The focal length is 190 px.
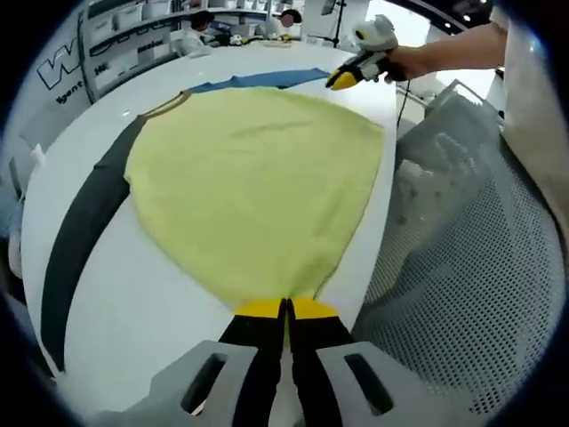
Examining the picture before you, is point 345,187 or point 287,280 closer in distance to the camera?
point 287,280

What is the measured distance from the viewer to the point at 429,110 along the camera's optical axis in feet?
2.813

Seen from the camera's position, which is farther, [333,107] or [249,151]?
[333,107]

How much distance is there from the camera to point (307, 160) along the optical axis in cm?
22.0

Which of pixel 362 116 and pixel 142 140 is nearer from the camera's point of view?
pixel 142 140

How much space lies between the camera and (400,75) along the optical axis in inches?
9.98

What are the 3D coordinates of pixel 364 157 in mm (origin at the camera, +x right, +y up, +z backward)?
(105, 77, -240)

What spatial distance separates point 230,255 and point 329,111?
0.299 metres

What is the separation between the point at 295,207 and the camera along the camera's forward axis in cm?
18.1

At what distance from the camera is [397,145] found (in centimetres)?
28.8

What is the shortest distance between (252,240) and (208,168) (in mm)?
103

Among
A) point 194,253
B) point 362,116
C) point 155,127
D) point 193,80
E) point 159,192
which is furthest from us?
point 193,80

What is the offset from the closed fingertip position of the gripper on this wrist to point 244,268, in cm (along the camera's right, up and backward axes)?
(-3.2, 0.7, -1.8)

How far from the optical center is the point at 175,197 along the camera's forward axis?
171mm

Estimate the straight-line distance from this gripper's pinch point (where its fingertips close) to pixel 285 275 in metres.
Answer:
0.018

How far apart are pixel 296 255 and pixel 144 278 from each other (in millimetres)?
139

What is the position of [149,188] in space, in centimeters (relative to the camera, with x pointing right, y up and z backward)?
(-15.7, 2.9, -17.1)

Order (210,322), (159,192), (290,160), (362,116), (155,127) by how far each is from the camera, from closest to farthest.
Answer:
(210,322) → (159,192) → (290,160) → (155,127) → (362,116)

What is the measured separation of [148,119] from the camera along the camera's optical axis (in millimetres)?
256

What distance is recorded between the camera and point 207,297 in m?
0.127

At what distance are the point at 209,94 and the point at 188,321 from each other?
39.7cm

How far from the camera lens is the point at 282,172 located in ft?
0.671

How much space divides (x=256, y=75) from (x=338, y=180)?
16.30 inches

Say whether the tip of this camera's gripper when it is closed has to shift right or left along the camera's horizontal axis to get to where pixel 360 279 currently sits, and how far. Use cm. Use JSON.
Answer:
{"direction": "right", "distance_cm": 6.6}

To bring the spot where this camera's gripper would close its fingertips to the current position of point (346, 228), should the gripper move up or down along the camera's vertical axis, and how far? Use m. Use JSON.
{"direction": "up", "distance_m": 0.036}

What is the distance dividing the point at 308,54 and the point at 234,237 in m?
1.041

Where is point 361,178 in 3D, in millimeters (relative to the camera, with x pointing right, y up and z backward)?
(89, 43, -216)
